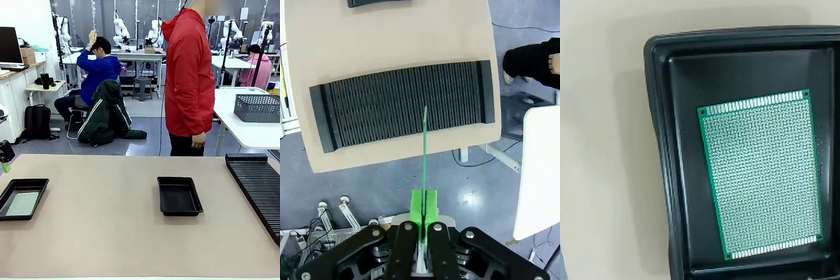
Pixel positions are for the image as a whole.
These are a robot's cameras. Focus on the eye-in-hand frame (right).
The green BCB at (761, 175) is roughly 8.0 cm across.
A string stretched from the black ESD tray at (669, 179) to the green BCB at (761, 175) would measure 7.2 cm.
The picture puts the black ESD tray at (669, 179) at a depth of 25.0 cm.
